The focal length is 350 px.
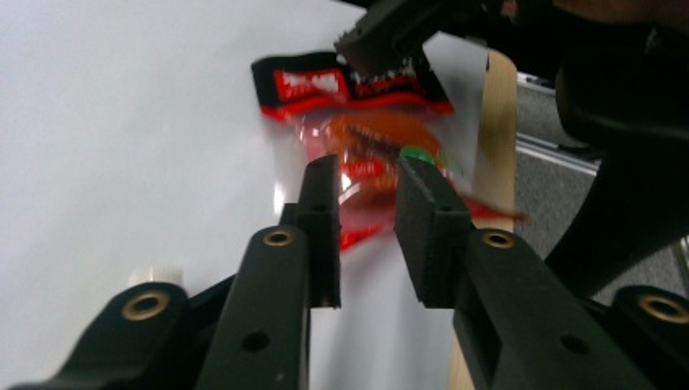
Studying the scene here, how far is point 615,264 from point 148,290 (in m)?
0.384

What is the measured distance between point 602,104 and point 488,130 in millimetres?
65

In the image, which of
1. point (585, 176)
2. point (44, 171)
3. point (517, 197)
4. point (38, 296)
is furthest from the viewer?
point (585, 176)

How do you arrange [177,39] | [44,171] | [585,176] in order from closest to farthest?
[44,171] → [177,39] → [585,176]

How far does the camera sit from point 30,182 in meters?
0.160

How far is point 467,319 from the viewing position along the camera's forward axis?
76 millimetres

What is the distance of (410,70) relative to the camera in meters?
0.217

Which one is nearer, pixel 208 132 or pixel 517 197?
pixel 208 132

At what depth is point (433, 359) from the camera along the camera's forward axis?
0.143m

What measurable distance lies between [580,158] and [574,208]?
23.9cm

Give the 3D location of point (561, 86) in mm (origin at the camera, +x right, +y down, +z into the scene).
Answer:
(142, -71, 229)

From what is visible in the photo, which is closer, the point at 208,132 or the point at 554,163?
the point at 208,132

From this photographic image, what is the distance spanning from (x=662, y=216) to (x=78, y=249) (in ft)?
1.201

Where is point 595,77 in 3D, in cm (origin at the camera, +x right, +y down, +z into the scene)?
(16.1, -7.6, 22.5)

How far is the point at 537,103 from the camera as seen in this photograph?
1374 mm

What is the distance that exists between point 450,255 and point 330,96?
0.455 feet

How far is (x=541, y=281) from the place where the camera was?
6.4 centimetres

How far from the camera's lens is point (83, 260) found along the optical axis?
0.144m

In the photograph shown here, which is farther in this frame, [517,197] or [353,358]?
[517,197]

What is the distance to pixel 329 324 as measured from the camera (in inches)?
5.73

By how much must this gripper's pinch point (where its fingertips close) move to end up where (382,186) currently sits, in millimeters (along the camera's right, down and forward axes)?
(7, -6, 47)

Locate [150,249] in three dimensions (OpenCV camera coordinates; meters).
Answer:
(-0.083, 0.023, 0.151)

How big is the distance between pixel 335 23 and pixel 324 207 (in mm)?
235

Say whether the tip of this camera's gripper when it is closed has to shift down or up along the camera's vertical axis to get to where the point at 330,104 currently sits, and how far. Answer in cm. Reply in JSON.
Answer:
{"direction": "up", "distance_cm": 5.2}

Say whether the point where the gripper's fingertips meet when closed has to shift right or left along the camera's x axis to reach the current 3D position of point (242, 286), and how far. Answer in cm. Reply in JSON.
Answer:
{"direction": "left", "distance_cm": 2.8}

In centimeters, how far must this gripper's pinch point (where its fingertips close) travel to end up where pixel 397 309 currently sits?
6.5

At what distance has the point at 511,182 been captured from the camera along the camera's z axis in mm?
213
